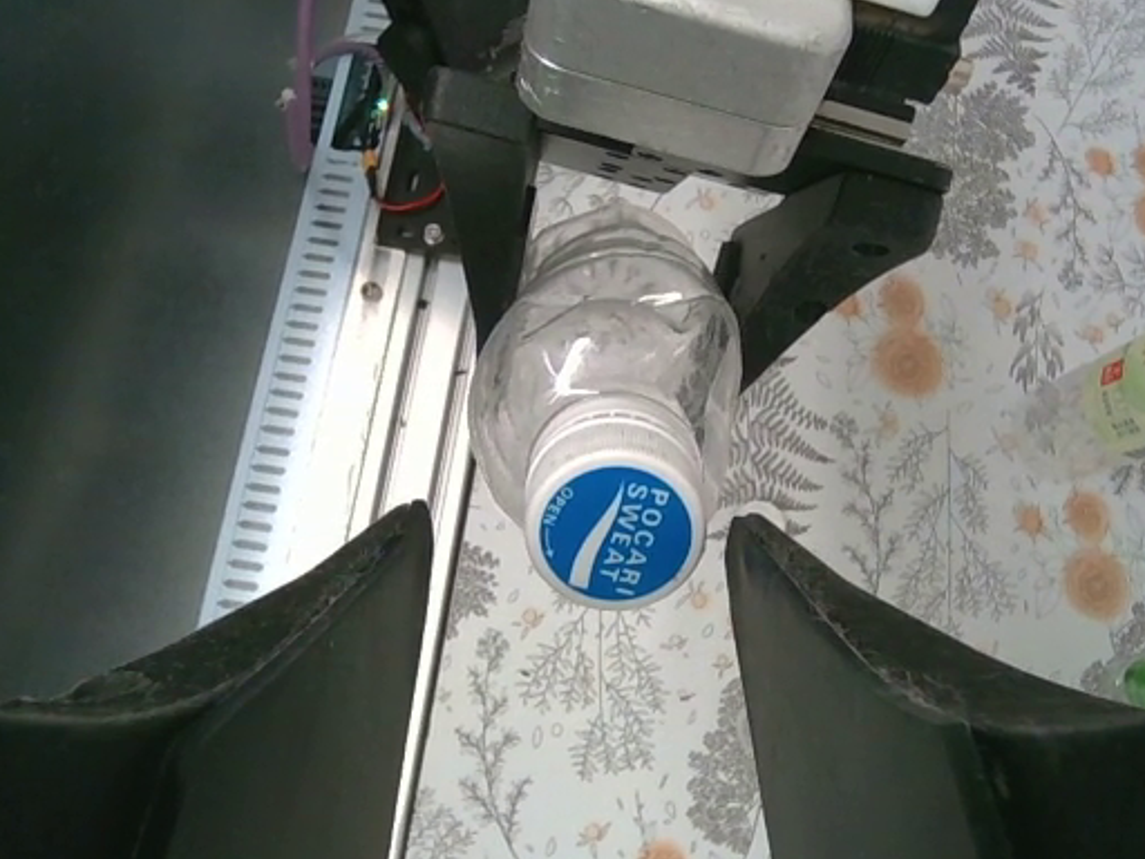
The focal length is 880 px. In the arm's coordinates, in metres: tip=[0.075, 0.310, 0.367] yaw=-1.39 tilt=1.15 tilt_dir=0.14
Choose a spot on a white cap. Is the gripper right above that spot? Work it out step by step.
White cap: pixel (616, 515)
Going straight down, the gripper lands at: (577, 530)
Gap right in the image ≈ 0.005 m
Gap up in the image ≈ 0.001 m
Image right, in the arm's axes = (cos(yaw), sin(yaw)) = (cos(-1.39), sin(-1.39)) = (0.180, -0.984)
Image up, in the arm's axes = (-sin(yaw), cos(yaw)) = (0.984, 0.180)
Move = gap right × image right + gap up × image up = 0.005 × (0.180, -0.984) + 0.001 × (0.984, 0.180) = (0.002, -0.005) m
Goal = tip + move = (0.075, 0.310) + (0.002, -0.005) = (0.077, 0.305) m
Distance to move = √(0.002² + (-0.005)²) = 0.005 m
Lined up (within 0.02 m)? 0.005 < 0.02, so yes
